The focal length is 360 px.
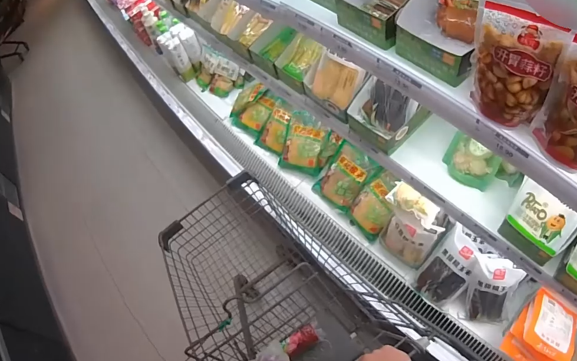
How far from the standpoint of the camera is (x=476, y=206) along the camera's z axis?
735 millimetres

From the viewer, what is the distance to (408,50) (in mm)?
564

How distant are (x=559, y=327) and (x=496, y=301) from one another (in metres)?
0.197

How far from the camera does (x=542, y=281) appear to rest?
629 millimetres

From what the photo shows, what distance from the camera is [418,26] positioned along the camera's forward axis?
0.591 meters

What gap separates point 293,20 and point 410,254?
70.7cm

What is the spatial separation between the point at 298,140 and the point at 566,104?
97.5cm

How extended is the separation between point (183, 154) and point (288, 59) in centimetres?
128.6

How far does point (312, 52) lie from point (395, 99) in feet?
1.138

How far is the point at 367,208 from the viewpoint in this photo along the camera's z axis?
43.60 inches

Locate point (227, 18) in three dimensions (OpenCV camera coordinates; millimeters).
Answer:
(-254, -578, 1228)

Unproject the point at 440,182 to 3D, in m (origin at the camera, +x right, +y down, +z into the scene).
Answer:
(0.348, 0.004, 0.782)

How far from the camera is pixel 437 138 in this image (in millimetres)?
832

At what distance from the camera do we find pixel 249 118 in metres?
1.424

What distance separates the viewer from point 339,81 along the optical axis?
34.73 inches

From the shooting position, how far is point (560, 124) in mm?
391

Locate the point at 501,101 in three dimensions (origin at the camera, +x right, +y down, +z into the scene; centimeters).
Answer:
(30.0, -11.8, 44.8)

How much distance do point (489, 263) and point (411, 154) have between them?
36.2 cm
